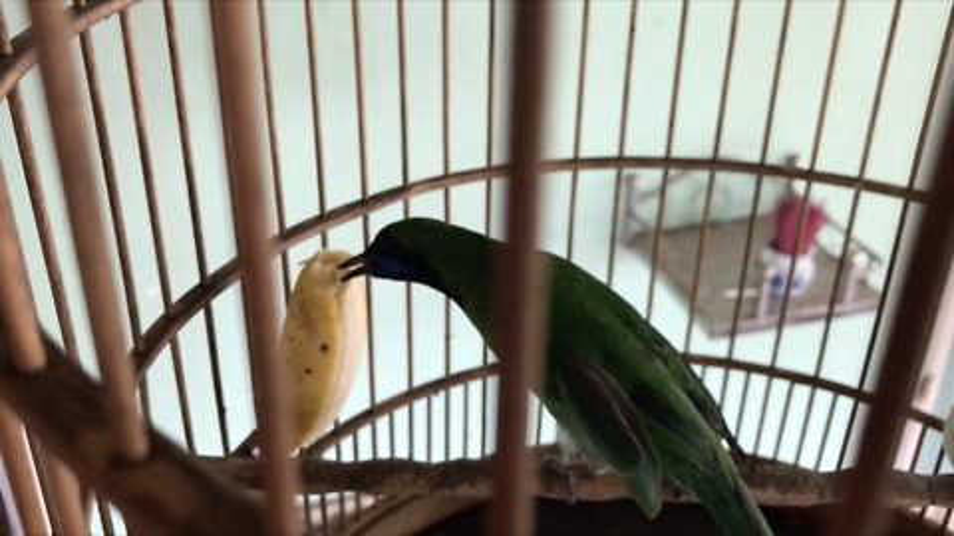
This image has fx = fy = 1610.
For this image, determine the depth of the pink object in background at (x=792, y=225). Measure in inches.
Somewhere near 101.3 in.
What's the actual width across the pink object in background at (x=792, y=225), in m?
0.090 m, roughly.
